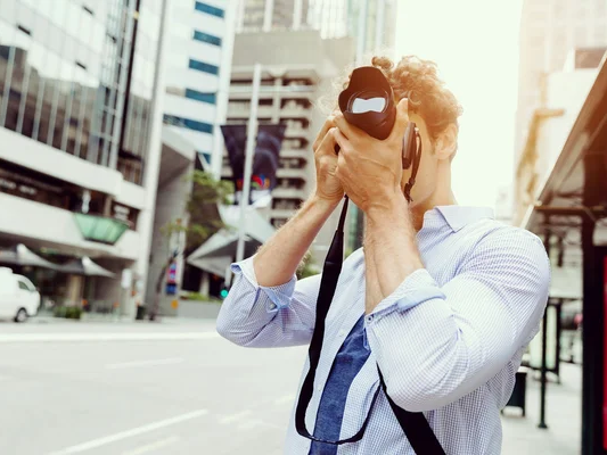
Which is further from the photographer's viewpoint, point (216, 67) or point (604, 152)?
point (216, 67)

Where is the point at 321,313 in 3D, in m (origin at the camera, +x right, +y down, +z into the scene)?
(0.04, 0.19, 1.44)

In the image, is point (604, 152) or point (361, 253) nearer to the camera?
point (361, 253)

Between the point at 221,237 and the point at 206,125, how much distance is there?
23944 millimetres

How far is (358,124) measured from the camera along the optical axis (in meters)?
1.23

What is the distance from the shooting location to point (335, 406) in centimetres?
133

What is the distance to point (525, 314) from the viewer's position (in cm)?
121

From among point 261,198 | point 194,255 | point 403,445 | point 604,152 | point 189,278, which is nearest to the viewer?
point 403,445

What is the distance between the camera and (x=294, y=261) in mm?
1575

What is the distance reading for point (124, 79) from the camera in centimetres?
3763

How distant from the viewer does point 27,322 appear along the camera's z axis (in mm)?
25858

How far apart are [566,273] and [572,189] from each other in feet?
24.6

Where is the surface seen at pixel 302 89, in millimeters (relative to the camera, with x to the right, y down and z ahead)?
(-31, -3905, 18830)

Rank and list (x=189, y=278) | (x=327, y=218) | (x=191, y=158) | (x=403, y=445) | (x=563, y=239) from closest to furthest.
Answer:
(x=403, y=445) < (x=327, y=218) < (x=563, y=239) < (x=191, y=158) < (x=189, y=278)

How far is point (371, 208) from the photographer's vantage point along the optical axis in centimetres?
127

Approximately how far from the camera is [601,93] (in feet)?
11.1

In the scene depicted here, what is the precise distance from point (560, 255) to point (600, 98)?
7.79m

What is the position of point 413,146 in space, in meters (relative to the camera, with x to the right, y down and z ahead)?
(0.21, -0.16, 1.29)

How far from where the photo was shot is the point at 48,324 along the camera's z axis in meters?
25.6

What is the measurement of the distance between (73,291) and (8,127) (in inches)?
422

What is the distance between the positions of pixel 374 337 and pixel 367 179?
296mm

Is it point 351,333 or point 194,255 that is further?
point 194,255

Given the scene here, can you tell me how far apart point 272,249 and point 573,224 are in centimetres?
694
